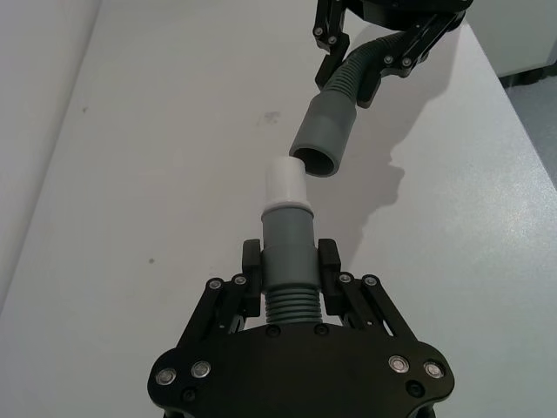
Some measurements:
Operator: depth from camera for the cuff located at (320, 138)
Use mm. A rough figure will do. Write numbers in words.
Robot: One hundred sixty-two millimetres
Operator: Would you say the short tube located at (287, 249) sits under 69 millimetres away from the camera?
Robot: No
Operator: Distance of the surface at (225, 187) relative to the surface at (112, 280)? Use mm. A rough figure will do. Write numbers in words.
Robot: One hundred six millimetres
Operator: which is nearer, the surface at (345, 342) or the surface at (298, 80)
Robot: The surface at (345, 342)
